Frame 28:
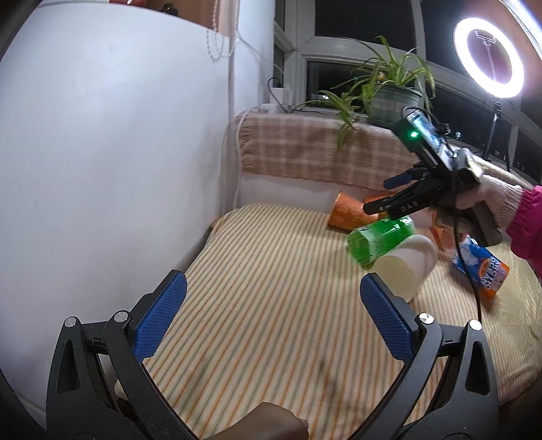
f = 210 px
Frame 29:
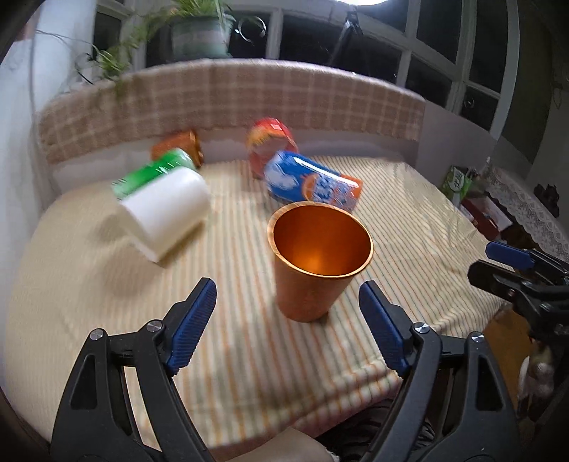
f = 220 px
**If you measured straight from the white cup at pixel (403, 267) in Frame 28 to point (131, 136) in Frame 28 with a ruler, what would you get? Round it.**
0.37 metres

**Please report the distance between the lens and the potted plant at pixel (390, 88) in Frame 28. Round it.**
0.37 metres

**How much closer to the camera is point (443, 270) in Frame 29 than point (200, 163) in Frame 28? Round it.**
0.13 metres

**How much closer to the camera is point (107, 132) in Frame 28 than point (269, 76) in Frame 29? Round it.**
0.16 metres

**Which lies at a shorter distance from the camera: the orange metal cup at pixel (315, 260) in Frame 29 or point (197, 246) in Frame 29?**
The orange metal cup at pixel (315, 260) in Frame 29

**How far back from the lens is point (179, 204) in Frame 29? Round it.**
0.20 metres

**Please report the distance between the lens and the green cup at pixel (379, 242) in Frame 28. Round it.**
0.27 metres

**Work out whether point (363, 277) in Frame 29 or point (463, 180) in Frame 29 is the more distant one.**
Point (463, 180) in Frame 29

